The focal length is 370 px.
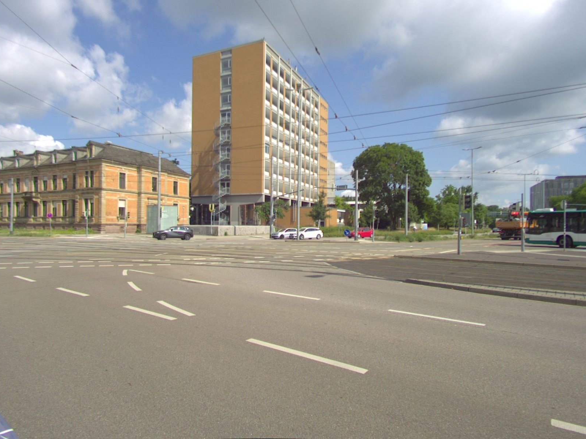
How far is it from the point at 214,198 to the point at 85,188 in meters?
28.2

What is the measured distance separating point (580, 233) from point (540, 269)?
61.5 ft

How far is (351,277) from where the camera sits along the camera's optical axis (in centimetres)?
1137

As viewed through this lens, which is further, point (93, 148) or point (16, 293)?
point (93, 148)

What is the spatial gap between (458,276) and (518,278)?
167cm

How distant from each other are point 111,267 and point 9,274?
10.4 ft

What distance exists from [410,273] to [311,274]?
344 centimetres

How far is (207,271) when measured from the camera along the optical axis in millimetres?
12043

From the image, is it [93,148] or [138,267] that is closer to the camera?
[138,267]

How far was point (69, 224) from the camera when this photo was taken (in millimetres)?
55600

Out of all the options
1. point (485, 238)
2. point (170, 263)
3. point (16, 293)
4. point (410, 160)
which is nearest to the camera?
point (16, 293)

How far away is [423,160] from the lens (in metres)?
79.2

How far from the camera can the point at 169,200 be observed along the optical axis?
65.1 meters

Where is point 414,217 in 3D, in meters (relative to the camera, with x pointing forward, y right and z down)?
(68.38, 21.98, -0.37)

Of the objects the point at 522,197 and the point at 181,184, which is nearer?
the point at 522,197

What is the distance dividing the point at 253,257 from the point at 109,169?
44.3 meters

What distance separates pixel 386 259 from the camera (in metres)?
18.3

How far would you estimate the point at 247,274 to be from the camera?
37.5 ft

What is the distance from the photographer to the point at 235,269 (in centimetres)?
1306

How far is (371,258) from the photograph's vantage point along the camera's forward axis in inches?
722

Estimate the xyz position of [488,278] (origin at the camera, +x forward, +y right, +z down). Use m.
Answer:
(12.03, 6.11, 1.81)

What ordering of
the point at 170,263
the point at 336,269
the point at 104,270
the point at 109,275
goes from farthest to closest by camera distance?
the point at 170,263 → the point at 336,269 → the point at 104,270 → the point at 109,275

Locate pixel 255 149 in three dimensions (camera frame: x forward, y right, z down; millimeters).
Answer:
(73534, -7586, -13854)
